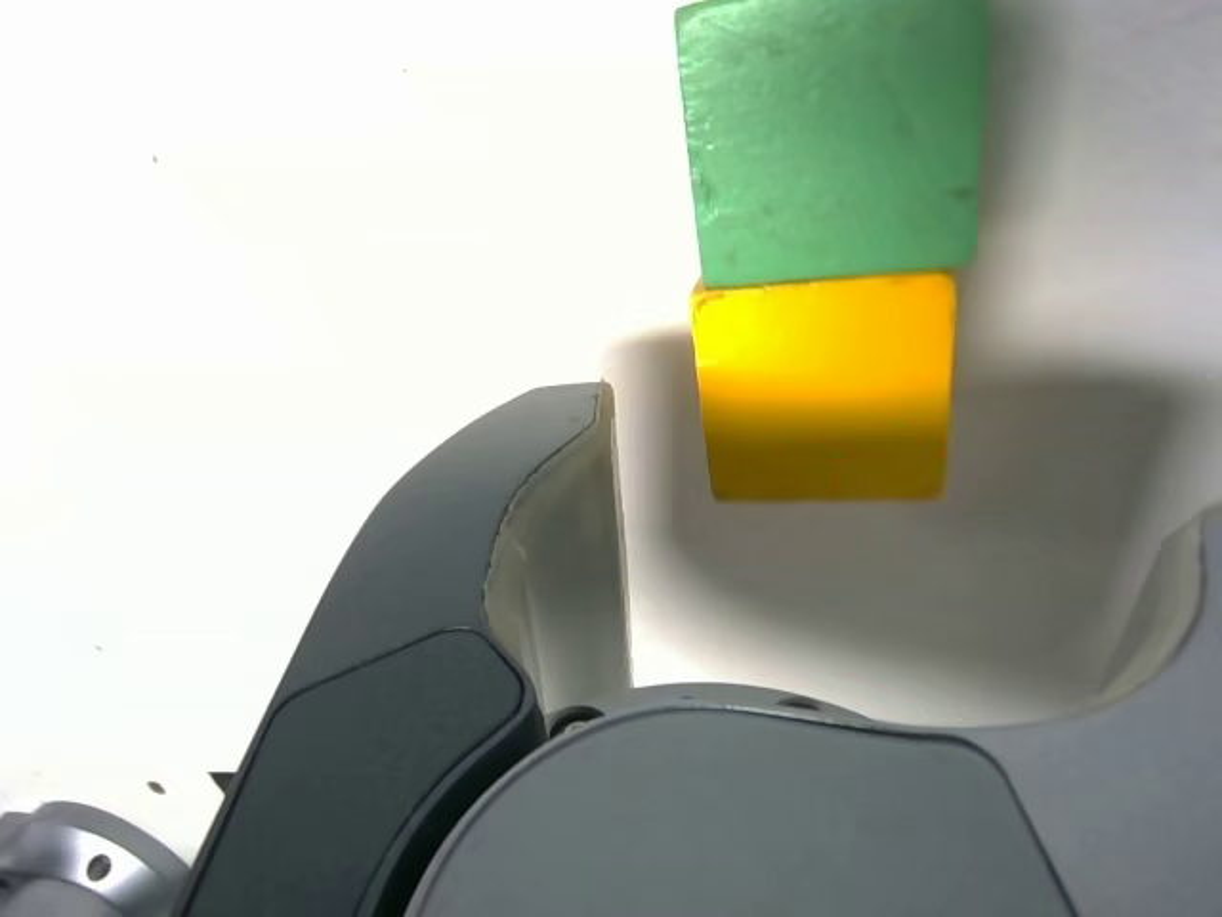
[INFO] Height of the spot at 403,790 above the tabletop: 4.9 inches
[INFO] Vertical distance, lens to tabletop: 6.2 inches
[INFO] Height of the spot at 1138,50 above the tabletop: 0.0 inches
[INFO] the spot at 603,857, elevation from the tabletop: 5.0 inches
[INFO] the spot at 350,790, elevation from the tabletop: 4.9 inches
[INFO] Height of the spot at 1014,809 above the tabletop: 4.7 inches
